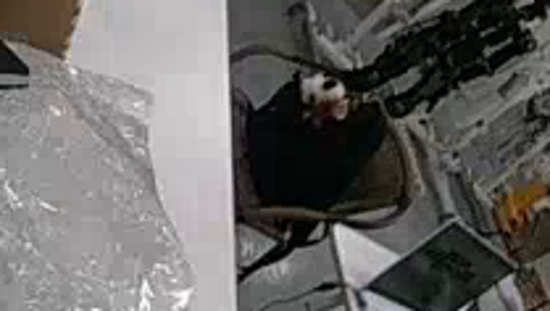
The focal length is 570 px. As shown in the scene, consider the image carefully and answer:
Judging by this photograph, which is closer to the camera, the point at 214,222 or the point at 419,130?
the point at 214,222

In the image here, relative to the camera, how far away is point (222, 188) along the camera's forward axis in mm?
726

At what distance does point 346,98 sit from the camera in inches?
57.38

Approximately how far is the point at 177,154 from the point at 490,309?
102.2cm

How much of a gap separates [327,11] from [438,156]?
5.278 ft

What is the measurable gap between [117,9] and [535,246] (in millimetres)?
4224

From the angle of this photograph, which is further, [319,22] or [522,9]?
[319,22]

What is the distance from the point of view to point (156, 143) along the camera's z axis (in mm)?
650

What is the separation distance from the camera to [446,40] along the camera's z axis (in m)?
3.11

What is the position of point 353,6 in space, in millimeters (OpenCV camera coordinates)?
(698, -1326, 4992)

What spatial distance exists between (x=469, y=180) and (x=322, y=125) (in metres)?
4.37

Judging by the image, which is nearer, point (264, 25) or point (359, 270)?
point (359, 270)

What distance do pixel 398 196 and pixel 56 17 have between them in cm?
135.3

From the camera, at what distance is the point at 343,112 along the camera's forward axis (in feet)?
4.77

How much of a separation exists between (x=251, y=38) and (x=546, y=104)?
2140 mm

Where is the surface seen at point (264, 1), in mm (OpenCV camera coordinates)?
(-68, -959, 3474)

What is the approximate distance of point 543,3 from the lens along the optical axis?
9.625 feet

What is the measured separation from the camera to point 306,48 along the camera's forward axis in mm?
3623

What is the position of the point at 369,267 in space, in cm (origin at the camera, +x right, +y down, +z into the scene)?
(20.1, 23.6, 126.4)

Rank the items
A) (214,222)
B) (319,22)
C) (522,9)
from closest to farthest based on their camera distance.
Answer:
(214,222)
(522,9)
(319,22)

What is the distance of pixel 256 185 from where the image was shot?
5.132 ft

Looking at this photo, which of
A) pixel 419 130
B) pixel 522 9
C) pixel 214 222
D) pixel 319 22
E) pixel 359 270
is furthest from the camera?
pixel 419 130

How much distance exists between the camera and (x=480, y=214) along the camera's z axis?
5.40 meters
